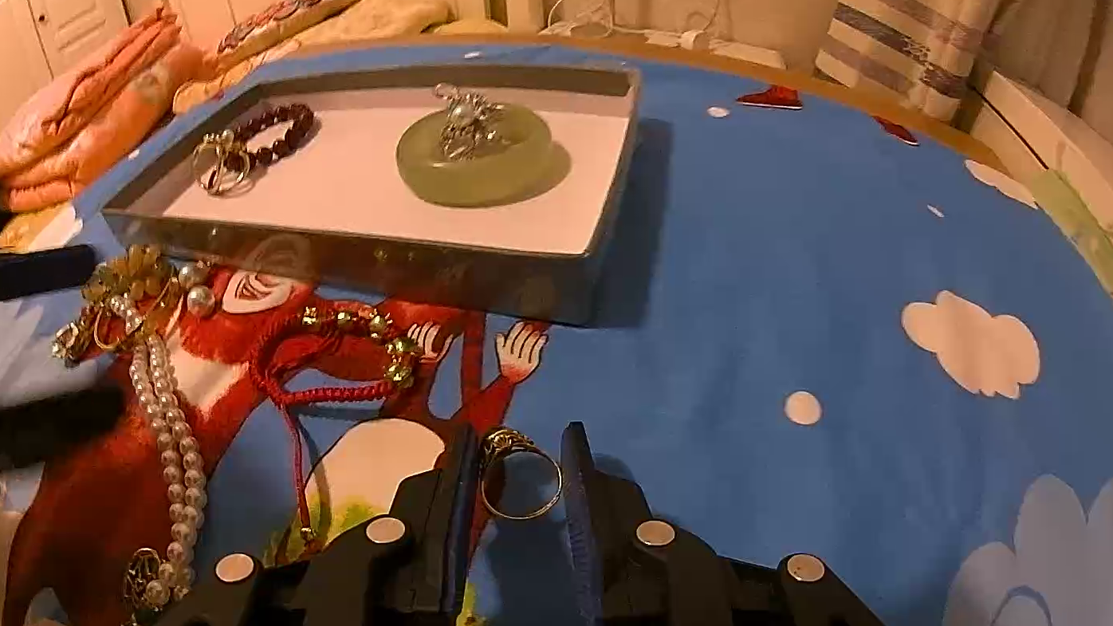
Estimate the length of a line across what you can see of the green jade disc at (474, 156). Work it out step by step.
Physical span ~ 7.4 cm
Opposite edges: (397, 163), (552, 151)
Span in pixels = sqrt((552 - 397)**2 + (163 - 151)**2) = 155 px
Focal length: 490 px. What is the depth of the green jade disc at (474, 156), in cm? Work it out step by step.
Depth = focal length * physical span / span in pixels = 490 * 7.4 / 155 = 23.4 cm
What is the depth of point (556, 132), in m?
0.262
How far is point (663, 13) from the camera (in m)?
0.873
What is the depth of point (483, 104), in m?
0.243
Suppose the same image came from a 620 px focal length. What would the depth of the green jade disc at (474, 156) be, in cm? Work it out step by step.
Depth = focal length * physical span / span in pixels = 620 * 7.4 / 155 = 29.6 cm
